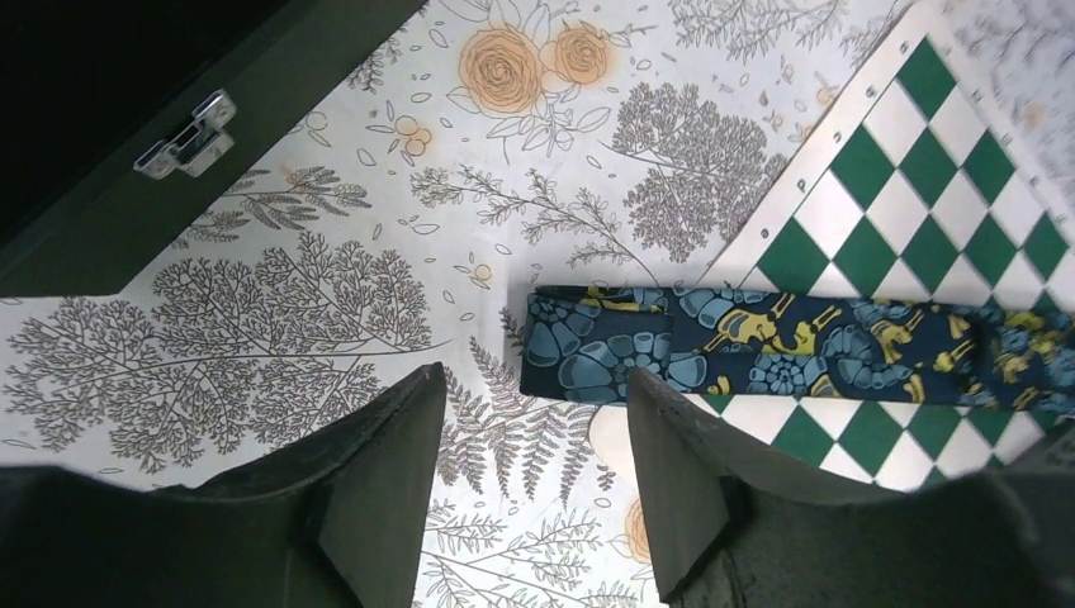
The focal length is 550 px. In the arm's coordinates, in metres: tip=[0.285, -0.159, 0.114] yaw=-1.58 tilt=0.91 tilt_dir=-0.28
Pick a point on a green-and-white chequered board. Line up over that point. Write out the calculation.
Green-and-white chequered board: at (912, 212)
Spot straight below the gripper: (460, 348)
Gap right in the image ≈ 0.271 m
Gap up in the image ≈ 0.076 m
Image right, in the arm's axes = (cos(yaw), sin(yaw)) = (cos(-1.58), sin(-1.58)) = (-0.009, -1.000)
Image up, in the arm's axes = (-sin(yaw), cos(yaw)) = (1.000, -0.009)
Move = gap right · image right + gap up · image up = 0.271 · (-0.009, -1.000) + 0.076 · (1.000, -0.009) = (0.074, -0.272) m
New position = tip + move = (0.285, -0.159) + (0.074, -0.272) = (0.359, -0.431) m
Distance to move = √(0.074² + (-0.272)²) = 0.282 m
Lined up already (within 0.02 m)? 0.282 ≥ 0.02, so no
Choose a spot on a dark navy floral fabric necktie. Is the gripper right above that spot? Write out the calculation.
Dark navy floral fabric necktie: at (725, 341)
Spot straight below the gripper: (460, 348)
Gap right in the image ≈ 0.130 m
Gap up in the image ≈ 0.001 m
Image right, in the arm's axes = (cos(yaw), sin(yaw)) = (cos(-1.58), sin(-1.58)) = (-0.009, -1.000)
Image up, in the arm's axes = (-sin(yaw), cos(yaw)) = (1.000, -0.009)
Move = gap right · image right + gap up · image up = 0.130 · (-0.009, -1.000) + 0.001 · (1.000, -0.009) = (0.000, -0.130) m
New position = tip + move = (0.285, -0.159) + (0.000, -0.130) = (0.285, -0.289) m
Distance to move = √(0.000² + (-0.130)²) = 0.130 m
Lined up (within 0.02 m)? 0.130 ≥ 0.02, so no
